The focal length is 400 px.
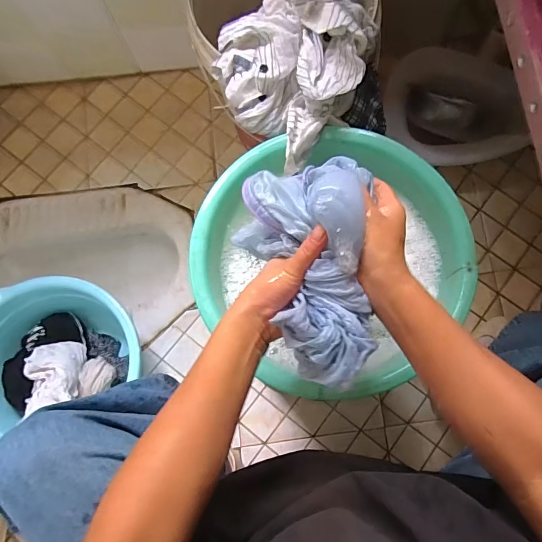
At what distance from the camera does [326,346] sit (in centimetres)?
33.1

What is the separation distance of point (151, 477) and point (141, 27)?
97.6cm

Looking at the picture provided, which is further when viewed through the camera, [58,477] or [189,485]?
[58,477]

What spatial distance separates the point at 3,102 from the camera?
1.07m

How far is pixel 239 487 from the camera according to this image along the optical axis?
0.42 metres

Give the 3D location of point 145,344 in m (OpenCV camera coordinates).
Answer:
(-0.265, 0.163, 0.879)

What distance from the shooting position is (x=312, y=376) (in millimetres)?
345

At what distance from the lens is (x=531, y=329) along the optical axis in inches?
22.24

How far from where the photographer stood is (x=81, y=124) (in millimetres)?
1053

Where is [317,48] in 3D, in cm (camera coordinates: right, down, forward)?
(6.4, -28.8, 53.8)

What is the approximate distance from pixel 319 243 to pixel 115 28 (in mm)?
874

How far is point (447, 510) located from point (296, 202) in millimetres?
281

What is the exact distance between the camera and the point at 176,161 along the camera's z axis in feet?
3.31

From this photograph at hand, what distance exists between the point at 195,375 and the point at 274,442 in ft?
1.74

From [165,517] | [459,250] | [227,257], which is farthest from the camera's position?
[227,257]

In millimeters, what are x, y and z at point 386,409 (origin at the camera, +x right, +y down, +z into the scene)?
(245, 295, 797)

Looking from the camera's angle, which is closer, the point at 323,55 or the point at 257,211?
the point at 257,211

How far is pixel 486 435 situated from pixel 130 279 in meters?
0.91

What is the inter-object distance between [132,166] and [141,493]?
86.3 centimetres

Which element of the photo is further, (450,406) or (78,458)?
(78,458)

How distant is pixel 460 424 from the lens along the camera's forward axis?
1.006ft

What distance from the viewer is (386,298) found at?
0.34 metres

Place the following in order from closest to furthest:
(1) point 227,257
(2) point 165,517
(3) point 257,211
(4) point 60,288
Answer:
(2) point 165,517 < (3) point 257,211 < (1) point 227,257 < (4) point 60,288
